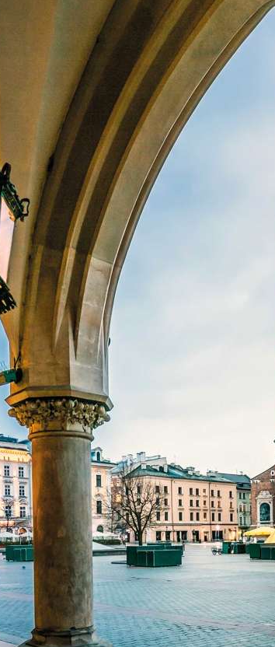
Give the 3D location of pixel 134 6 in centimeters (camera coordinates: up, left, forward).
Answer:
(237, 3, 519)

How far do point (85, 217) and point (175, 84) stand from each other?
5.03 feet

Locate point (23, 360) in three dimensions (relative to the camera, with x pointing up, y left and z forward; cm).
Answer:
(-37, 114, 685)

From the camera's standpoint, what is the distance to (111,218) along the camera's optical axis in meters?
6.41

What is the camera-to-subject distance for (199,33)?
505 centimetres

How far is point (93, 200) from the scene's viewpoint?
20.9 ft

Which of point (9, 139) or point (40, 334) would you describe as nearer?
point (9, 139)

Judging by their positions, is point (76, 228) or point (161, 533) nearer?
point (76, 228)

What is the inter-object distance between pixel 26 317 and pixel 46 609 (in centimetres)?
282

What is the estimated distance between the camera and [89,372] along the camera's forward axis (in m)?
6.89

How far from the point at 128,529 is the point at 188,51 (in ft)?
236

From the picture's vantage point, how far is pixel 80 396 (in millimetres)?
6723

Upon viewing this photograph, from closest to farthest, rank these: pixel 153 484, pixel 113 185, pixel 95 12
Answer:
pixel 95 12 → pixel 113 185 → pixel 153 484

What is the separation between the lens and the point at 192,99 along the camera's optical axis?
591cm

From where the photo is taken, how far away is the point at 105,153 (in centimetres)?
596

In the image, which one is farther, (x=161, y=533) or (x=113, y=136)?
(x=161, y=533)

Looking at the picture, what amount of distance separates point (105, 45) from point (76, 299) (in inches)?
91.8

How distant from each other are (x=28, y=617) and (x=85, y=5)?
1038 centimetres

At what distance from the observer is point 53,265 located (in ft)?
21.8

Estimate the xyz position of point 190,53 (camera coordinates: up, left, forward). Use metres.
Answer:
(2.04, -0.40, 5.22)

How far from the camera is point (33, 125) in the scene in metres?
5.79

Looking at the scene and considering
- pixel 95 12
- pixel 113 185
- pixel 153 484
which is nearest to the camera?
pixel 95 12

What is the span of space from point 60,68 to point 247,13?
1520 millimetres
